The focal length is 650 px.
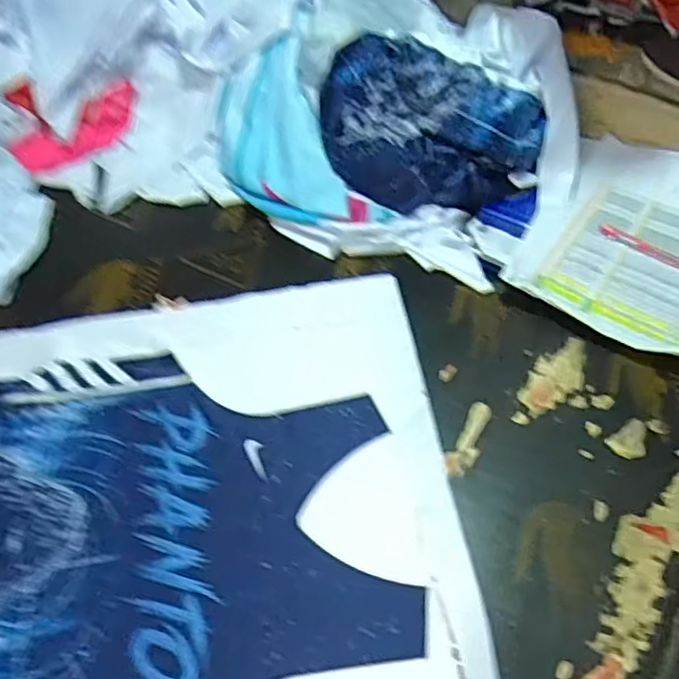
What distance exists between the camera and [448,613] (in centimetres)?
47.0

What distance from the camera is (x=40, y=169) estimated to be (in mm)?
812

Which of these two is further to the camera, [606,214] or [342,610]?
[606,214]

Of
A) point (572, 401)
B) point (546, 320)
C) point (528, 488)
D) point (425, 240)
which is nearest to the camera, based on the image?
point (528, 488)

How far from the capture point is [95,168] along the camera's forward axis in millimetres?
815

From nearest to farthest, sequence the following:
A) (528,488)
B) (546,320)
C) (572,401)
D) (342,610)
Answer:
(342,610) < (528,488) < (572,401) < (546,320)

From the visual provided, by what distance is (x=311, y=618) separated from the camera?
47.5cm

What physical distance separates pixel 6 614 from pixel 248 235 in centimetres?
42.5

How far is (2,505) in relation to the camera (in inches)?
21.46

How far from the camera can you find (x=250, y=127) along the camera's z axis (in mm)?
796

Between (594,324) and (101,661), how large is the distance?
501 mm

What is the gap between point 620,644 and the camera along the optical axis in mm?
449

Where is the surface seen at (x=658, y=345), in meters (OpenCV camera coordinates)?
(0.306, 0.006, 0.596)

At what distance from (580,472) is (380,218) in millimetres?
352

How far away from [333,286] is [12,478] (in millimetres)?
331

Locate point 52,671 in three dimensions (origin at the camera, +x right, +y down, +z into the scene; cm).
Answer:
(-19.0, 22.2, 46.4)

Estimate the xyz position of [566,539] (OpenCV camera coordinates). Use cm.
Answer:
(17.9, 15.7, 50.0)

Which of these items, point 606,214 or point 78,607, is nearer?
point 78,607

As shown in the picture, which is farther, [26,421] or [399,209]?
[399,209]

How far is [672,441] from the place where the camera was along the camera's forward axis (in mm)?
551

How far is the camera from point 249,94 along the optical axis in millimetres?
810

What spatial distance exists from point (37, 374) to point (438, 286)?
1.293 feet

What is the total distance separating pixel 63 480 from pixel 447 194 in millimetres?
472
